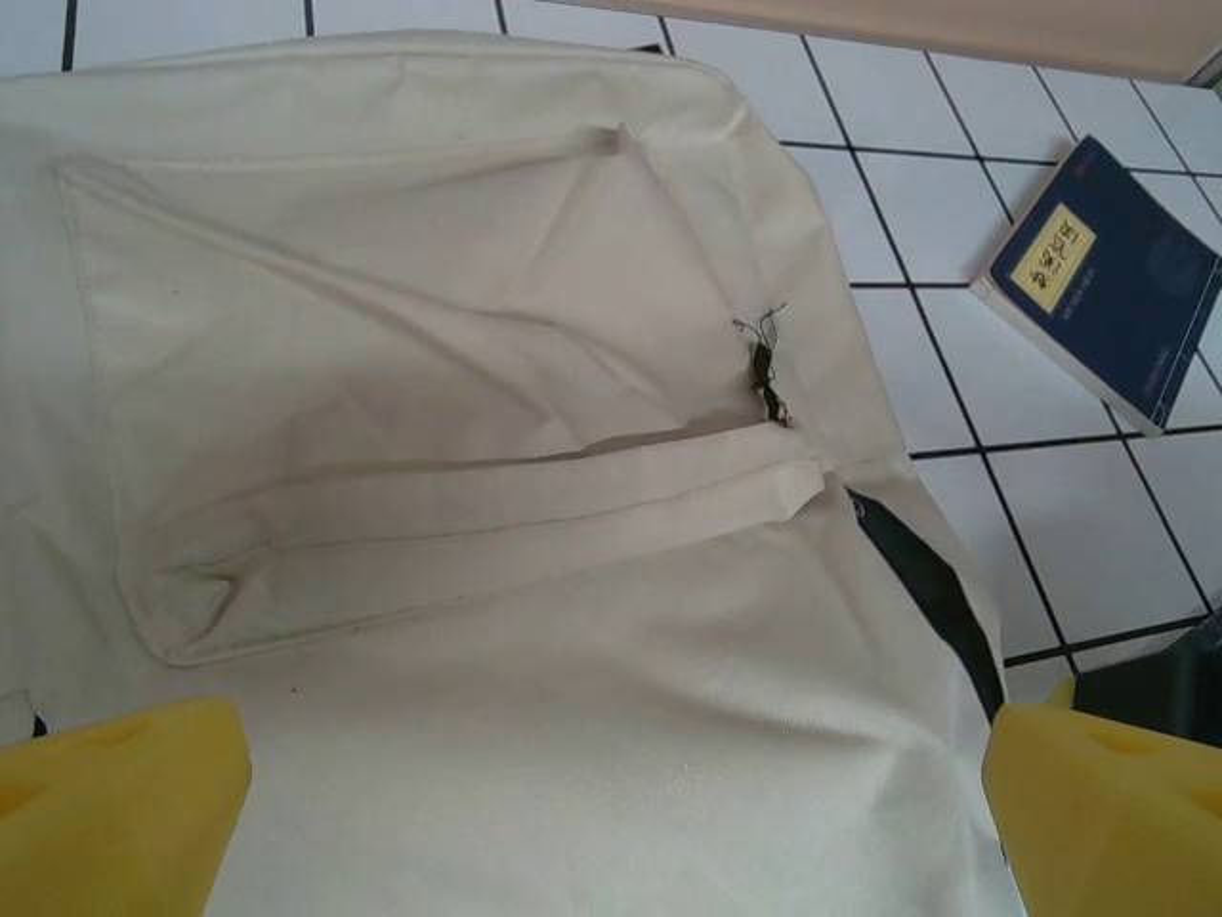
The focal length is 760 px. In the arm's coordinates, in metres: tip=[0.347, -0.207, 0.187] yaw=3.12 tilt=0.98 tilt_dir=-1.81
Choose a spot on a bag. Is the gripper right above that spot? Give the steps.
Bag: pixel (516, 650)
Spot straight below the gripper: (467, 804)
Error right in the picture ≈ 0.013 m
Error up in the picture ≈ 0.045 m
Picture right, in the arm's axes = (cos(yaw), sin(yaw)) = (cos(3.12), sin(3.12)) = (-1.000, 0.022)
Picture up, in the arm's axes = (-sin(yaw), cos(yaw)) = (-0.022, -1.000)
Move = error right × picture right + error up × picture up = 0.013 × (-1.000, 0.022) + 0.045 × (-0.022, -1.000) = (-0.014, -0.045) m
New position = tip + move = (0.347, -0.207) + (-0.014, -0.045) = (0.333, -0.252) m
Length of the move = √((-0.014)² + (-0.045)²) = 0.047 m
Lined up (within 0.02 m)? 0.047 ≥ 0.02, so no
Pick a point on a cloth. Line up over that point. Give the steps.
Cloth: pixel (478, 438)
Spot straight below the gripper: (467, 804)
Error right in the picture ≈ -0.006 m
Error up in the picture ≈ 0.119 m
Picture right, in the arm's axes = (cos(yaw), sin(yaw)) = (cos(3.12), sin(3.12)) = (-1.000, 0.022)
Picture up, in the arm's axes = (-sin(yaw), cos(yaw)) = (-0.022, -1.000)
Move = error right × picture right + error up × picture up = -0.006 × (-1.000, 0.022) + 0.119 × (-0.022, -1.000) = (0.003, -0.119) m
New position = tip + move = (0.347, -0.207) + (0.003, -0.119) = (0.350, -0.326) m
Length of the move = √(0.003² + (-0.119)²) = 0.119 m
Lined up before the move (within 0.02 m)? 0.119 ≥ 0.02, so no
